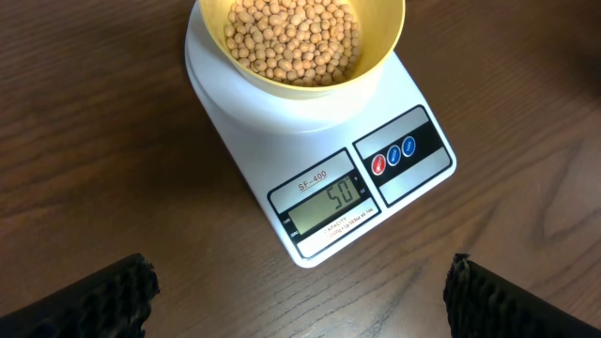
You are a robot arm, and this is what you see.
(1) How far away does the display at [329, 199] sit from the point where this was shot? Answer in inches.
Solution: about 8.6 inches
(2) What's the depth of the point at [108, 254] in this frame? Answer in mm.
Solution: about 210 millimetres
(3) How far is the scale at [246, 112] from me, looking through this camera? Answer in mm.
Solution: about 210 millimetres
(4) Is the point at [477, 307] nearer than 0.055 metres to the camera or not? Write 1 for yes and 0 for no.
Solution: 0
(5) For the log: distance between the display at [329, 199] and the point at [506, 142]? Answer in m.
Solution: about 0.177 metres
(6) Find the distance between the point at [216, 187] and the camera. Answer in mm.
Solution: about 228 millimetres
